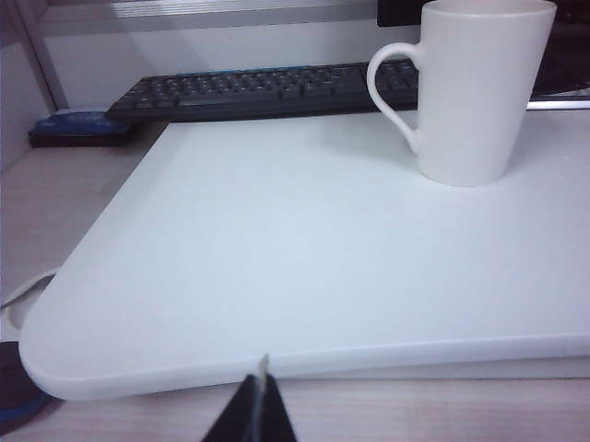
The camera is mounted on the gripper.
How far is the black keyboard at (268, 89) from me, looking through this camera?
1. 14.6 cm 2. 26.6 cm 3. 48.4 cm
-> 3
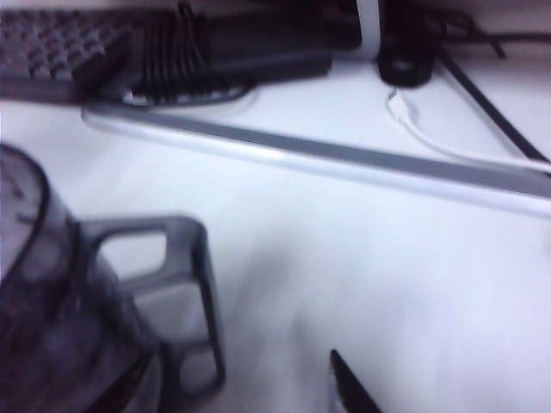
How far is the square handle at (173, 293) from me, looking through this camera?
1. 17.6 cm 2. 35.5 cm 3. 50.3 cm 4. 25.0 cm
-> 1
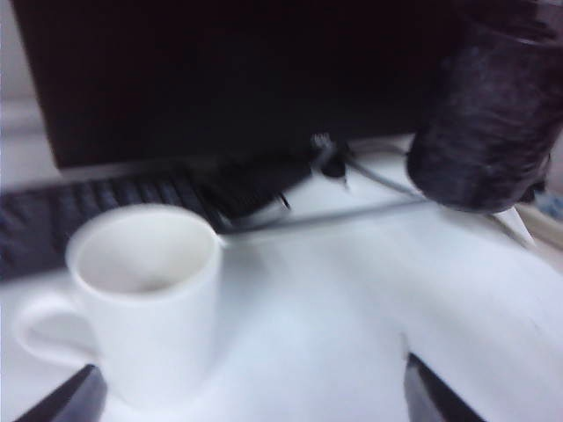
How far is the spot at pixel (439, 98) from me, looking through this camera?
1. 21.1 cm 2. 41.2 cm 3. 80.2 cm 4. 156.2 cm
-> 1
